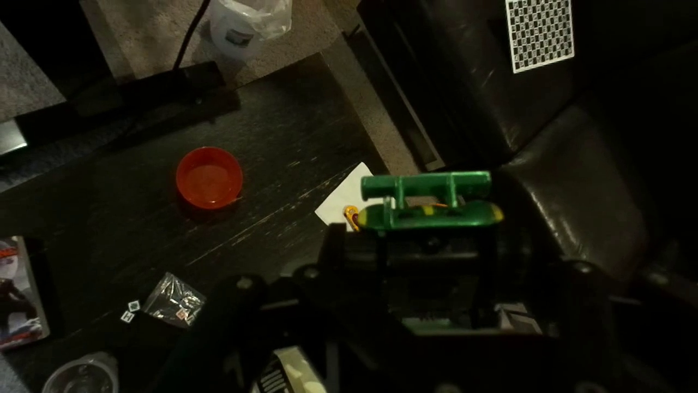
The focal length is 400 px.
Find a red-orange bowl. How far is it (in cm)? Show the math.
Pixel: (209, 178)
Edge pixels: (209, 146), (209, 210)
Apparent size = 210 − 146 = 64 px
True size ≈ 12.7 cm
Depth = focal length × true size / apparent size = 400 × 12.7 / 64 = 79.4 cm
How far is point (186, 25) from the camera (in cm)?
122.9
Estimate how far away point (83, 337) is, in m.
0.705
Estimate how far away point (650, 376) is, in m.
0.111
